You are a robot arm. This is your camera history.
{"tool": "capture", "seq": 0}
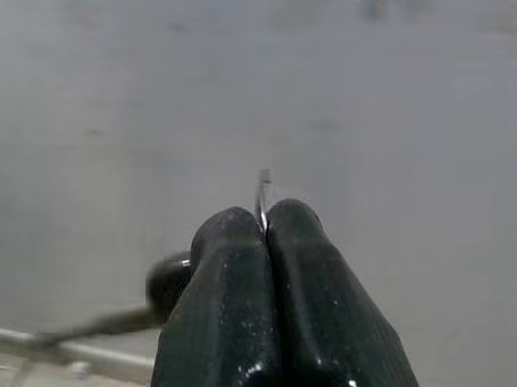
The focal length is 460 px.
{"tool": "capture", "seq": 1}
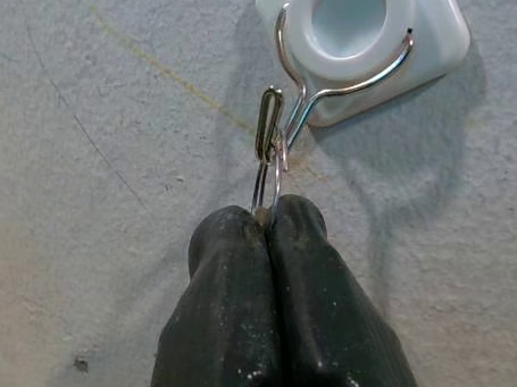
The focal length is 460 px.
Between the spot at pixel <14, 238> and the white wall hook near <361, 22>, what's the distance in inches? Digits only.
6.5

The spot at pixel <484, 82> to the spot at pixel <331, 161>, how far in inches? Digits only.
1.6

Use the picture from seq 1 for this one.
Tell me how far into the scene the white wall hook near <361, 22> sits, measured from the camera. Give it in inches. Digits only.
4.5

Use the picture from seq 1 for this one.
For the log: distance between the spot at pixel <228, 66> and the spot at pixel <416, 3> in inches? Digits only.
2.1

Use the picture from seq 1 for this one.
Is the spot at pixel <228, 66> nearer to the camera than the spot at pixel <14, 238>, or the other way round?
spot at pixel <228, 66>

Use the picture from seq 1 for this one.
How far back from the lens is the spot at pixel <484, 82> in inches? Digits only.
4.4

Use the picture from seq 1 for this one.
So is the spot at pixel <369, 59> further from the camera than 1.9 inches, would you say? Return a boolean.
True

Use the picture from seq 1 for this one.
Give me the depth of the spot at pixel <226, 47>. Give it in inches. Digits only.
5.3

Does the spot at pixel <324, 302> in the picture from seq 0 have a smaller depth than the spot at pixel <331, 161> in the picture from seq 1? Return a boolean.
True

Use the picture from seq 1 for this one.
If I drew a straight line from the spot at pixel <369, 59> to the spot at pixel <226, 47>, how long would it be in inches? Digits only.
1.7

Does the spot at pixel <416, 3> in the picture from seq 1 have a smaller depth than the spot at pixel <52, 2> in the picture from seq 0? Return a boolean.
True

